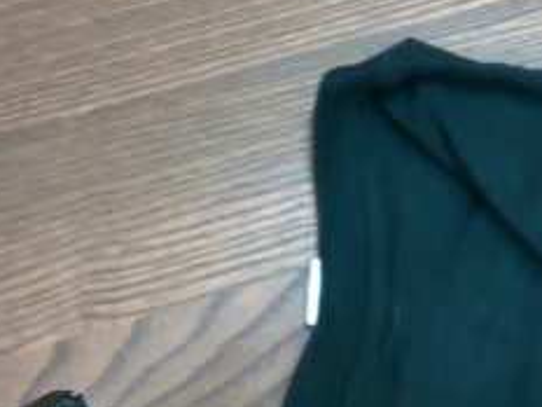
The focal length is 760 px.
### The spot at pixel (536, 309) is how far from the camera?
Approx. 28.6 centimeters

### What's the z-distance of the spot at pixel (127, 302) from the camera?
Approx. 31.2 centimeters

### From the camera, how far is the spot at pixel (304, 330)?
Approx. 29.9 centimeters

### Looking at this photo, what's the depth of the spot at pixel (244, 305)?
Approx. 30.5 centimeters

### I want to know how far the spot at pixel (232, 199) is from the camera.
Approx. 31.7 centimeters

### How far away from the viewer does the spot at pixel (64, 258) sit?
Approx. 32.1 centimeters

